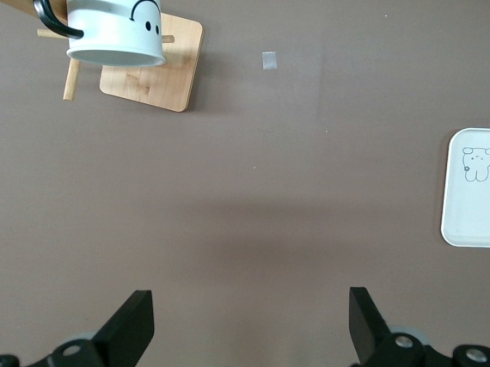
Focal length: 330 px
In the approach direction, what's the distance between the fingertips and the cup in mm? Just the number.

164

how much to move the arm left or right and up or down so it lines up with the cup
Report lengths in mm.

141 to the left, then 182 up

